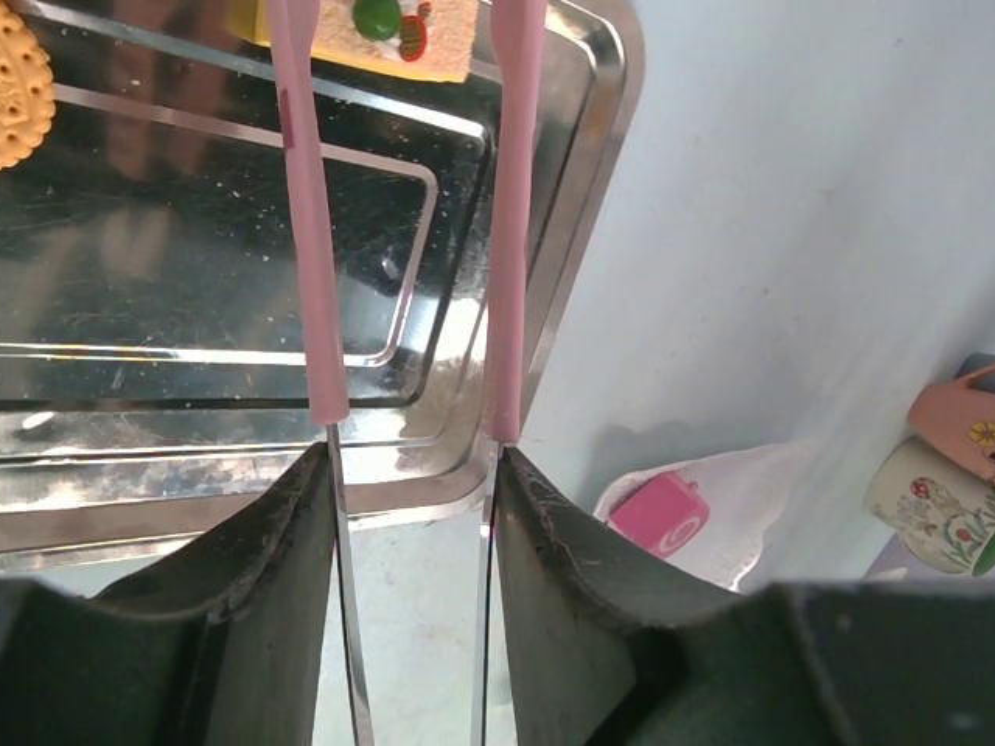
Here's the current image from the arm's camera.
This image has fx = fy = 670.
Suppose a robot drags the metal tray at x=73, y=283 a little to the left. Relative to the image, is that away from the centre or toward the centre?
away from the centre

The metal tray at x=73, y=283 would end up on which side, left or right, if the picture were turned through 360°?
left

